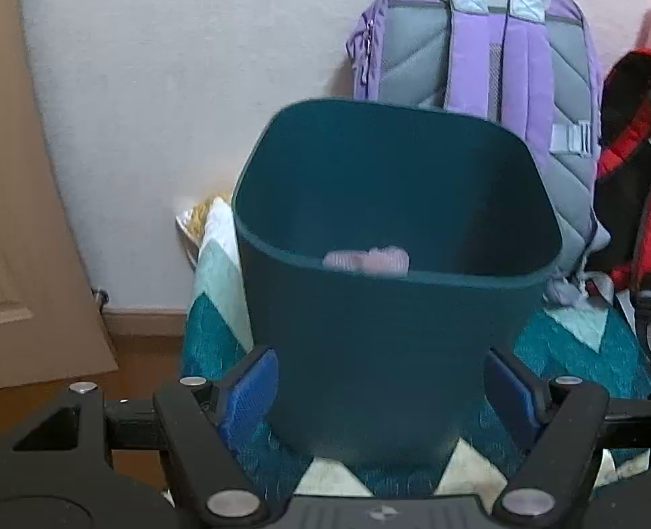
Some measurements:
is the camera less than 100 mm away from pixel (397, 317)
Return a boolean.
false
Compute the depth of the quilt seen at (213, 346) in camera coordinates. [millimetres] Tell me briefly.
Around 575 mm.
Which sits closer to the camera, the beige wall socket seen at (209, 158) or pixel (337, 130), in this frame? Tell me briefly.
I can't spot any beige wall socket.
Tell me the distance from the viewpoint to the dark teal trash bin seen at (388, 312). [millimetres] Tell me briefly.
Looks like 293 mm.
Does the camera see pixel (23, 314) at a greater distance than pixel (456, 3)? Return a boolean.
true
